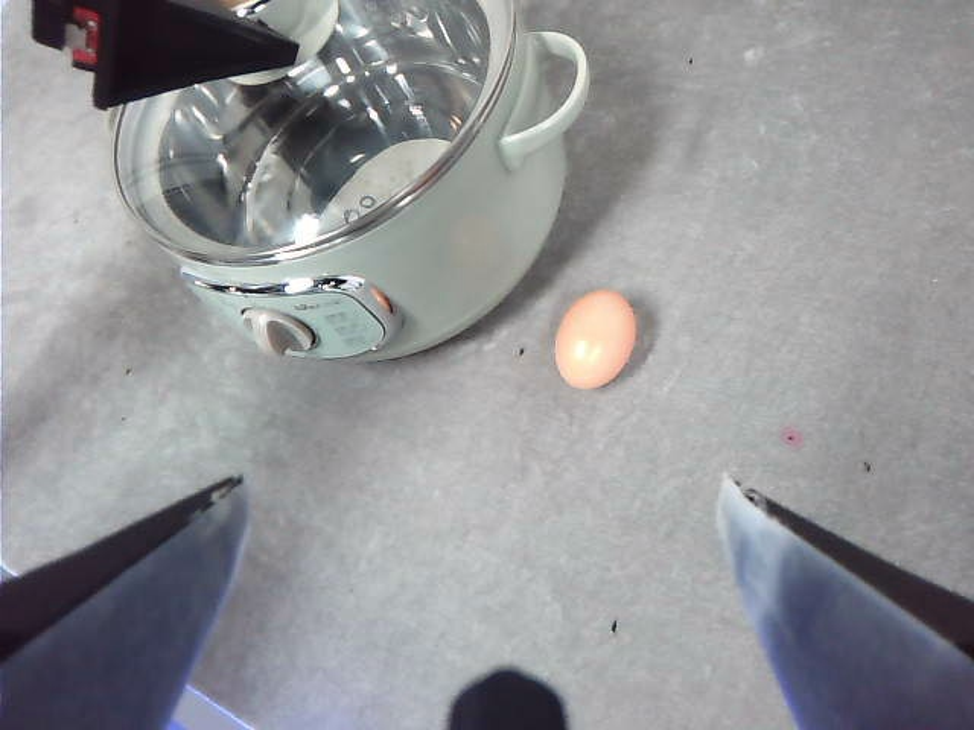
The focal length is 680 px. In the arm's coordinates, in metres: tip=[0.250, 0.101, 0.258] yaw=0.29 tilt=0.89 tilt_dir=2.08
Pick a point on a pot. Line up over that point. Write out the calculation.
Pot: pixel (442, 230)
Where the gripper would land: (623, 639)
Gap right in the image ≈ -0.062 m
Gap up in the image ≈ 0.177 m
Image right, in the arm's axes = (cos(yaw), sin(yaw)) = (cos(0.29), sin(0.29)) = (0.958, 0.286)
Image up, in the arm's axes = (-sin(yaw), cos(yaw)) = (-0.286, 0.958)
Move = gap right · image right + gap up · image up = -0.062 · (0.958, 0.286) + 0.177 · (-0.286, 0.958) = (-0.110, 0.152) m
Goal = tip + move = (0.250, 0.101) + (-0.110, 0.152) = (0.140, 0.253) m
Length of the move = √((-0.110)² + 0.152²) = 0.188 m
Already lined up (within 0.02 m)? 0.188 ≥ 0.02, so no
